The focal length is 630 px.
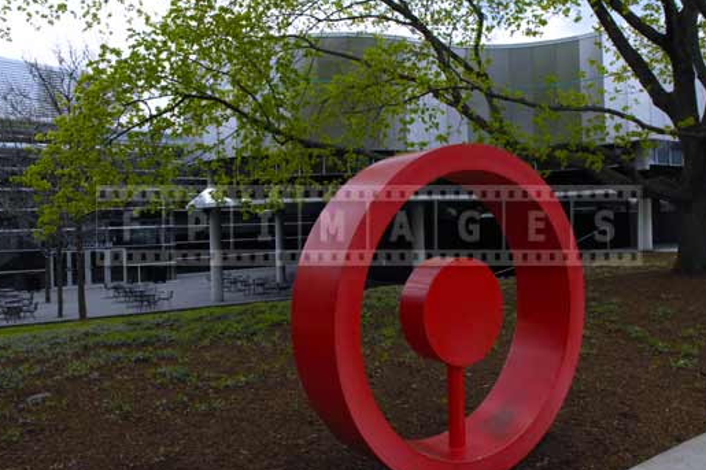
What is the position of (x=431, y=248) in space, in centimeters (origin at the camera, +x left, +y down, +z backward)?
(-383, 67, -3076)

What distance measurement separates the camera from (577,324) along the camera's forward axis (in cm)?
481

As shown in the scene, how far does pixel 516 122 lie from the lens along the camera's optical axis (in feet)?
78.7

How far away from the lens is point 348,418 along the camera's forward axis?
3.56 meters

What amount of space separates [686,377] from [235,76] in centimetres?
761

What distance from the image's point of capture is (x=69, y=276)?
30421 mm

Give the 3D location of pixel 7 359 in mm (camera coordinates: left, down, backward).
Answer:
(4172, 1505, -7745)

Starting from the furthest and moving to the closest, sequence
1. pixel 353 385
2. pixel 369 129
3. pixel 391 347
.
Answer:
pixel 369 129
pixel 391 347
pixel 353 385

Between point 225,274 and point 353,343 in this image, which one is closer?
point 353,343

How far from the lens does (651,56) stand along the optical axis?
15782mm

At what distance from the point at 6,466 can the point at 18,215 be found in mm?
18752

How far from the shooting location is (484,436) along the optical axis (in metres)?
4.56

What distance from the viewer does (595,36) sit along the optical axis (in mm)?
23091

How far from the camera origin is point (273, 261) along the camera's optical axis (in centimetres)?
3336

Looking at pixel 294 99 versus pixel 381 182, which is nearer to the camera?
pixel 381 182

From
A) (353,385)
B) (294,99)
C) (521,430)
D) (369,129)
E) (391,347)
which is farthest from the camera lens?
(369,129)

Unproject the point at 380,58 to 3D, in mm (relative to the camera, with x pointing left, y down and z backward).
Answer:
(-501, -3220, -11397)

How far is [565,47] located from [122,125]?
20029mm

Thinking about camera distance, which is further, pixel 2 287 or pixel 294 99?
pixel 2 287

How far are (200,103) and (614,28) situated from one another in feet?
25.8

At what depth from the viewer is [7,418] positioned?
5.44 metres

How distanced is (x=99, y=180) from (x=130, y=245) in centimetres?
2352

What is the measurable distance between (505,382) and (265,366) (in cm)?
303
